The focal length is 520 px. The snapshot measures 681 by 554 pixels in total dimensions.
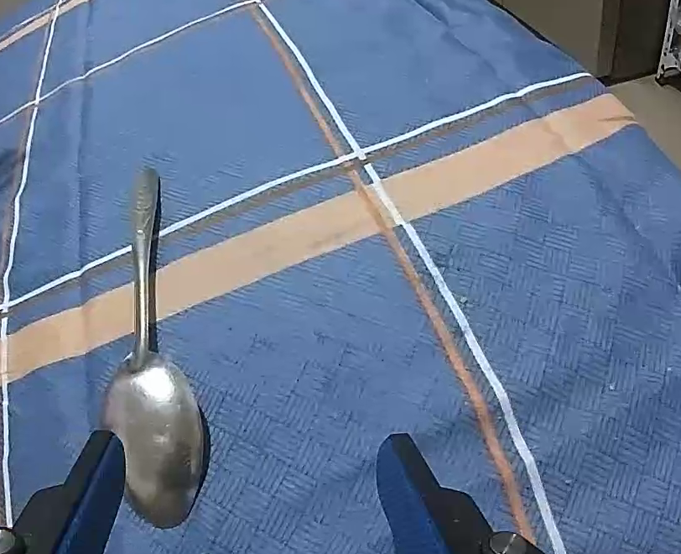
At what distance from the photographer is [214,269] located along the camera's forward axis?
20.4cm

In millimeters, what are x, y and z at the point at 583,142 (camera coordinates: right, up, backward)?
(111, 60, -208)

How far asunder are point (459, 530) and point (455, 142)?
0.577 feet

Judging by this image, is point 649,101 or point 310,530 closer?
point 310,530

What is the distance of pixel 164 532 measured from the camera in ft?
0.479

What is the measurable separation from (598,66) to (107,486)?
1632 millimetres

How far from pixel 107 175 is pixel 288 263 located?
0.128m

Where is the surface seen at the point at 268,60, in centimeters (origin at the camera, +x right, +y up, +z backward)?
(-3.9, 12.9, -28.6)

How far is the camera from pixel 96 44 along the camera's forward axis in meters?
0.361

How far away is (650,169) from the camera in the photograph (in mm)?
192

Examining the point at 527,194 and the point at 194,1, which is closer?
the point at 527,194

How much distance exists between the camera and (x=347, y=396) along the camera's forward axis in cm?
16.4

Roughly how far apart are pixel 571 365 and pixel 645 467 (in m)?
0.042

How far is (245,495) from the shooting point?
0.150 meters

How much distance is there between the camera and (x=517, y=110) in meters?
0.226

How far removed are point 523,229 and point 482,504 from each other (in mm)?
102

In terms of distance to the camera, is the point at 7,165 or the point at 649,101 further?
the point at 649,101

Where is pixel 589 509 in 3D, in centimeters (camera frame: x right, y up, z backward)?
(7.6, -6.5, -12.9)

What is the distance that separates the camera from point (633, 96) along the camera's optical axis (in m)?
1.352

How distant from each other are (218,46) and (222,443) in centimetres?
25.7

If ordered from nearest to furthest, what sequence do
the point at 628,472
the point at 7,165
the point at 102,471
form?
the point at 102,471 → the point at 628,472 → the point at 7,165

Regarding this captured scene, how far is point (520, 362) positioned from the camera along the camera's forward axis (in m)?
0.160

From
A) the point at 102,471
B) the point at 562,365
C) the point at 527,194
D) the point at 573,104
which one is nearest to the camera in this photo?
the point at 102,471
